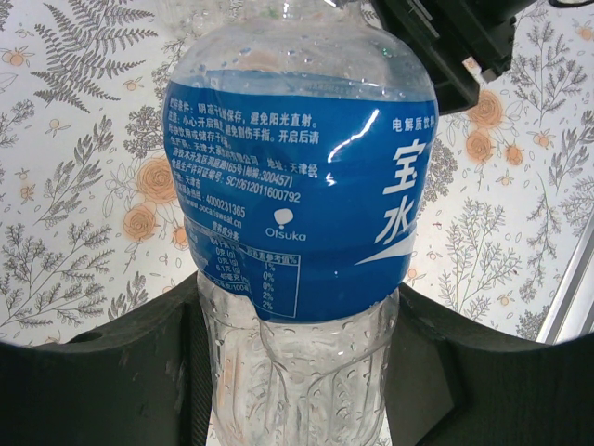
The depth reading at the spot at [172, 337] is 8 cm.
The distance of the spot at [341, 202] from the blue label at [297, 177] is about 1 cm.
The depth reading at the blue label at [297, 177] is 6 cm.
